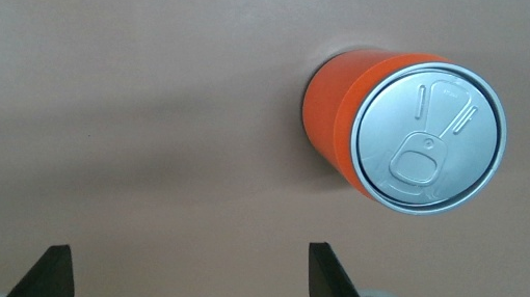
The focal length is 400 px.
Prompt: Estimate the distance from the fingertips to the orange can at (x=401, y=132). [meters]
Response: Approximately 0.327 m.

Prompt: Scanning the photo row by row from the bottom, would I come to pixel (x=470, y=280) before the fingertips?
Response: Yes.

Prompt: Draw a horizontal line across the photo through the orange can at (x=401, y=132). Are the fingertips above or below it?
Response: Below.

